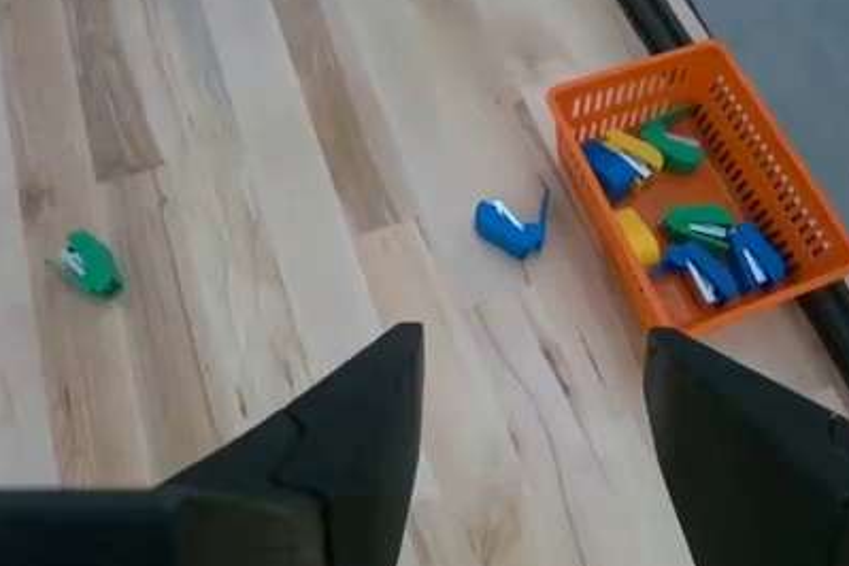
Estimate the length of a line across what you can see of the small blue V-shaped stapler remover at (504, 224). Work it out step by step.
Real size ~ 4.0 cm
Edges: (475, 224), (545, 224)
Size in the image = 545 - 475 = 70 px
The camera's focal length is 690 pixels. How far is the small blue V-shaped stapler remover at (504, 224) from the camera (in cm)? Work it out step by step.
Depth = focal length * real size / size in the image = 690 * 4.0 / 70 = 39.4 cm
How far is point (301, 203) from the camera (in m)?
0.408
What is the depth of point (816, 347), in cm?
38.5
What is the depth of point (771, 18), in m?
1.605
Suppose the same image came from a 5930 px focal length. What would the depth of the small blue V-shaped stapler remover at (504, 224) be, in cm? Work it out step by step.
Depth = focal length * real size / size in the image = 5930 * 4.0 / 70 = 338.9 cm
